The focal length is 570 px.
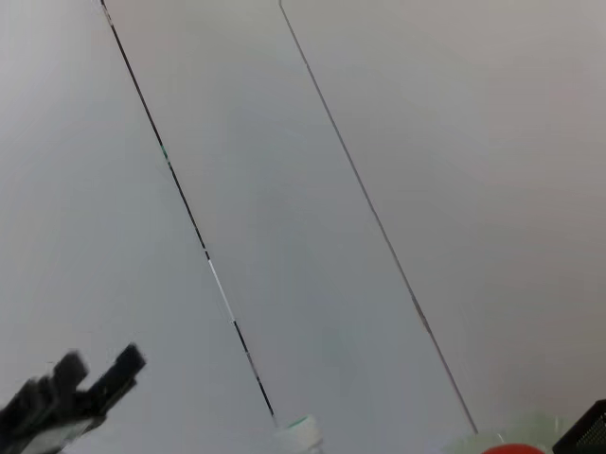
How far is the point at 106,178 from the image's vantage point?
97.9cm

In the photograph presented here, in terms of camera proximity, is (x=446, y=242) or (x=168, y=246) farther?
(x=168, y=246)

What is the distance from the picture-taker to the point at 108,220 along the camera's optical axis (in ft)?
3.18

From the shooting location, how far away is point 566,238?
52.9 cm

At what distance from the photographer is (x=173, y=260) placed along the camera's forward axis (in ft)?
3.27

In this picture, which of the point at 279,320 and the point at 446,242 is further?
the point at 279,320

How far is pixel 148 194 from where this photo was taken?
3.281ft

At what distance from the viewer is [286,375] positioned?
0.92 meters

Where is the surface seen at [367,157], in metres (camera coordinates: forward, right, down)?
(0.686, 0.070, -0.085)

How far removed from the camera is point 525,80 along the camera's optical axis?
52.5cm

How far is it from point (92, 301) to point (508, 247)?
0.66 meters

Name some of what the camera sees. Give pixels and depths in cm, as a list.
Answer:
- bottle (301, 430): 40.5 cm
- pen holder (587, 436): 37.2 cm

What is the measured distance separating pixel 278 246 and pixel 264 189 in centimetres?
8.7

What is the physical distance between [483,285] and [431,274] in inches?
2.59

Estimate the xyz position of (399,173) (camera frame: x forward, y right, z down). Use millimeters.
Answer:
(656, 103, -63)

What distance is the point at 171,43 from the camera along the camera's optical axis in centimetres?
94.1

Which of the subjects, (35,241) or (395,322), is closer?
(395,322)

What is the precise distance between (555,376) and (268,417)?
0.55 meters
